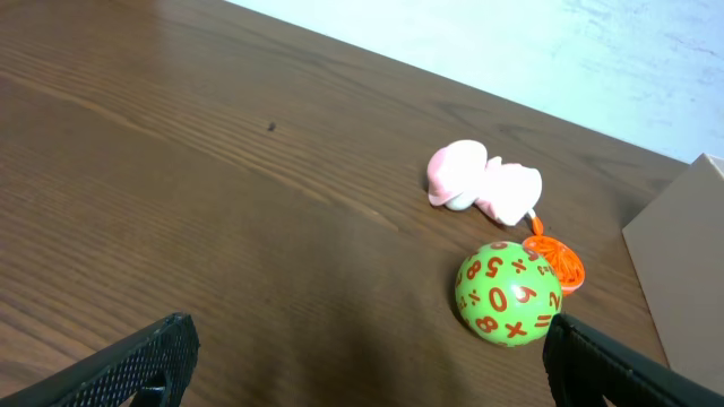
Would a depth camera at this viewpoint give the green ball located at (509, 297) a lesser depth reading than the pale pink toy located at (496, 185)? yes
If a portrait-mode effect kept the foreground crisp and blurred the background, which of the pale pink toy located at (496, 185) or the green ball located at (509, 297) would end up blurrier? the pale pink toy
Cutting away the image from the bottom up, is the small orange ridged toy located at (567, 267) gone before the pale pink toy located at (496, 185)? yes
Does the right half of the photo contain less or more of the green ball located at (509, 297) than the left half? more
